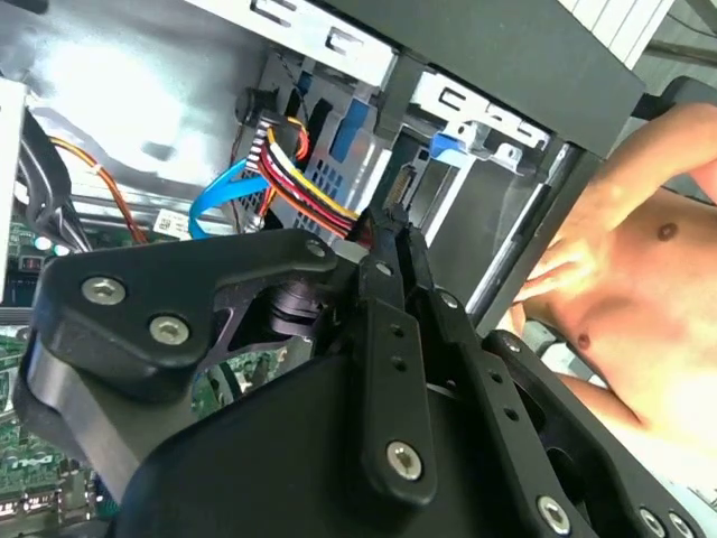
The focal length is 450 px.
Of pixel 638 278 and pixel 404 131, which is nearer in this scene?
pixel 404 131

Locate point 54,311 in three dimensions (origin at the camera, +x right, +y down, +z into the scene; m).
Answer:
(-0.043, 0.006, 0.063)

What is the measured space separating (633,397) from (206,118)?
2.423ft

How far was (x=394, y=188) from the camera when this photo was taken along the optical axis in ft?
0.610

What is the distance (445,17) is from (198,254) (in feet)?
0.327

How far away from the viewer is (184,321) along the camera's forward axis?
7.3 cm

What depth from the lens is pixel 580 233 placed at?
471 mm

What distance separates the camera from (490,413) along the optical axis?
0.080m

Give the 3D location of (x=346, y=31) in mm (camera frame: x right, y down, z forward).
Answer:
(-3, -64, 120)

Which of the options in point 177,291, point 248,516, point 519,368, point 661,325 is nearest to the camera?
point 248,516

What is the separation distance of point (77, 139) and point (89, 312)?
0.753 feet

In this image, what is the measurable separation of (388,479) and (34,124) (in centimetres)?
14.1

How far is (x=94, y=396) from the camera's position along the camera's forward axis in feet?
0.208

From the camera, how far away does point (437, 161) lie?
185 mm

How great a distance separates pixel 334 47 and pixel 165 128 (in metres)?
0.184

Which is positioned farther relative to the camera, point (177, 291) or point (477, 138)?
point (477, 138)

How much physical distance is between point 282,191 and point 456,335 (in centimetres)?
8.4

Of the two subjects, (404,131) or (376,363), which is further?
(404,131)

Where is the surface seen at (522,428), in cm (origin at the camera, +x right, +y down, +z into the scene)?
(3.0, 2.9, 8.0)

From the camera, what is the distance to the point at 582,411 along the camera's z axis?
0.100 metres

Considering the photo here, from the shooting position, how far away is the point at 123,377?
65mm

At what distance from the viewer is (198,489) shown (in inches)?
2.11

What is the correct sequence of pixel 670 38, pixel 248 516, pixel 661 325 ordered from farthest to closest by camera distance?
pixel 670 38
pixel 661 325
pixel 248 516
